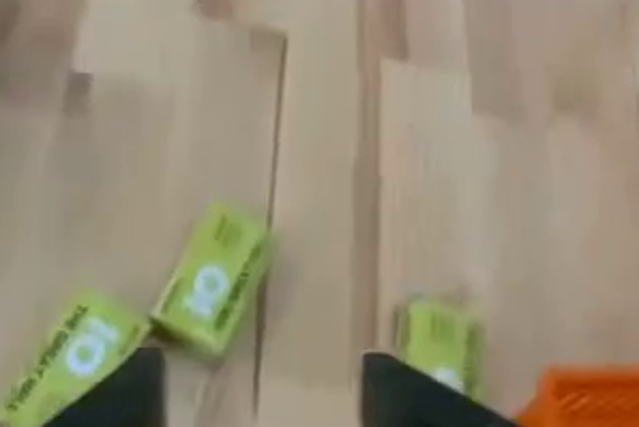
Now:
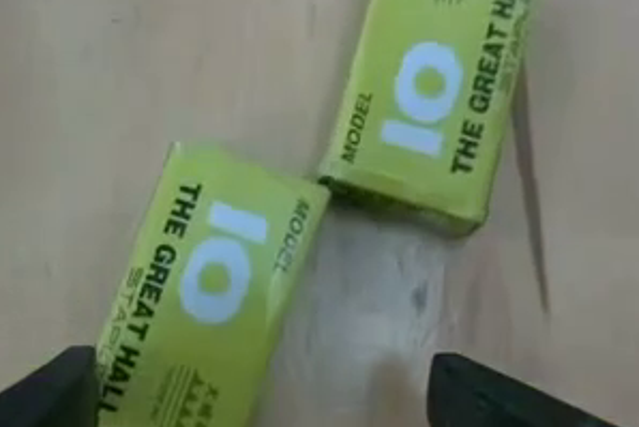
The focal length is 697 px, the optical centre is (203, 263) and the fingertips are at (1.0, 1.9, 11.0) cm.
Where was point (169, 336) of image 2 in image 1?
[54, 377]
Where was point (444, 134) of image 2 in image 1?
[213, 309]
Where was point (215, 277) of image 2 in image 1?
[85, 353]
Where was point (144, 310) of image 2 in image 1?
[45, 362]
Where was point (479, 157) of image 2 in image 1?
[227, 325]
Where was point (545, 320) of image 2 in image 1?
[254, 422]
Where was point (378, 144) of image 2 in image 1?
[180, 307]
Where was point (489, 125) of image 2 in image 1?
[236, 311]
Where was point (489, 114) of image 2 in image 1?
[237, 306]
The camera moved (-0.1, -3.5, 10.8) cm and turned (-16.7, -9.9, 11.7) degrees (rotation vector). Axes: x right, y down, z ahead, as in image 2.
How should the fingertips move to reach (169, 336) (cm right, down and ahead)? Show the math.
In image 1: (54, 377)
Lens distortion: small
Without the rotation = (54, 377) rotated by (16.7, 9.9, -11.7) degrees = (182, 188)
Disparity in y = 188 - 336 = -148 px
Pixels from centre = 188 - 263 = -75 px
Depth = (focal length * move down - pixels from centre * move ahead) / disparity = (697 * (-3.5) - (-75) * 10.8) / (-148) = (-2439.5 - (-810)) / (-148) = -1629.5 / (-148) = 11.0 cm
Right of the camera = (x - centre x) * depth / focal length = (169 - 203) * 11.0 / 697 = -0.5 cm
Down from the camera = (y - centre y) * depth / focal length = (336 - 263) * 11.0 / 697 = 1.2 cm
Offset = (right, down, depth) - fingertips = (-0.5, 1.2, 11.0) - (1.0, 1.9, 11.0) = (-1.5, -0.7, 0.0) cm
Is that point where the fingertips would close? yes
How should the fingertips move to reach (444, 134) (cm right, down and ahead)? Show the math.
In image 1: (213, 309)
Lens distortion: small
Without the rotation = (213, 309) rotated by (16.7, 9.9, -11.7) degrees = (325, 87)
Disparity in x = 325 - 444 = -119 px
Pixels from centre = 325 - 203 = 122 px
Depth = (focal length * move right - pixels from centre * move ahead) / disparity = (697 * (-0.1) - 122 * 10.8) / (-119) = (-69.7 - 1317.6) / (-119) = -1387.3 / (-119) = 11.7 cm
Right of the camera = (x - centre x) * depth / focal length = (444 - 203) * 11.7 / 697 = 4.0 cm
Down from the camera = (y - centre y) * depth / focal length = (134 - 263) * 11.7 / 697 = -2.2 cm
Offset = (right, down, depth) - fingertips = (4.0, -2.2, 11.7) - (1.0, 1.9, 11.0) = (3.0, -4.1, 0.7) cm
Is that point where the fingertips would close? no
